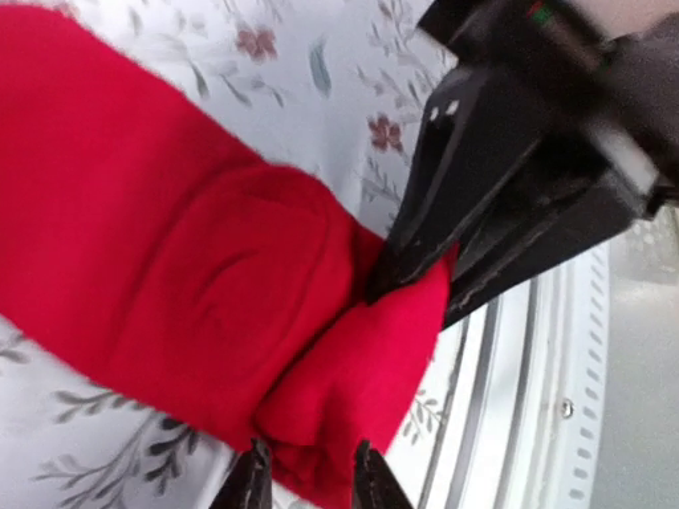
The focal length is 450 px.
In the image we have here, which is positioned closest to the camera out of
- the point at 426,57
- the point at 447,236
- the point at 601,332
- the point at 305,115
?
the point at 447,236

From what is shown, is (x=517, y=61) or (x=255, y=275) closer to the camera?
(x=517, y=61)

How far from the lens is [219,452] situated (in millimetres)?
111

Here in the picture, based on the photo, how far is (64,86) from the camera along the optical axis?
103 mm

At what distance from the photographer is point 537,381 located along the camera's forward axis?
0.193 metres

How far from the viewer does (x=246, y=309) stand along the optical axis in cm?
11.6

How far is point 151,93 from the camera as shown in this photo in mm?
119

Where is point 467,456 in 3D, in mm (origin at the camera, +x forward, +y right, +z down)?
(158, 50, 78)

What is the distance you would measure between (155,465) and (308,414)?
0.042m

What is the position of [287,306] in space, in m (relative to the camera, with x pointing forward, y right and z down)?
(0.119, -0.014, 0.014)

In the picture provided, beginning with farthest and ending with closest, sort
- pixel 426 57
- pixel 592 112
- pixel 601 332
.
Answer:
pixel 601 332 → pixel 426 57 → pixel 592 112

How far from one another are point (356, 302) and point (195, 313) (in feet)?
0.150

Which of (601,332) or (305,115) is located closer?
(305,115)

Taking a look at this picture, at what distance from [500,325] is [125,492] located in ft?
0.515

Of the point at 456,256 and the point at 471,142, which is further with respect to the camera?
the point at 456,256

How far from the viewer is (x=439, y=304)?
0.415 ft

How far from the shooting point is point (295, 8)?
6.74 inches

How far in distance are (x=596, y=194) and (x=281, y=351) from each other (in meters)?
0.091

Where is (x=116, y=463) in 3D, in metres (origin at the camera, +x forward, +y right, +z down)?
(0.095, -0.055, 0.053)

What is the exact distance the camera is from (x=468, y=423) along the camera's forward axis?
16.3cm

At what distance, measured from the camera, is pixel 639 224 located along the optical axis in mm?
332

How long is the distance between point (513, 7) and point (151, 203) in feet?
0.341

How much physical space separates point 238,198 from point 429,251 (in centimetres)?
5.5
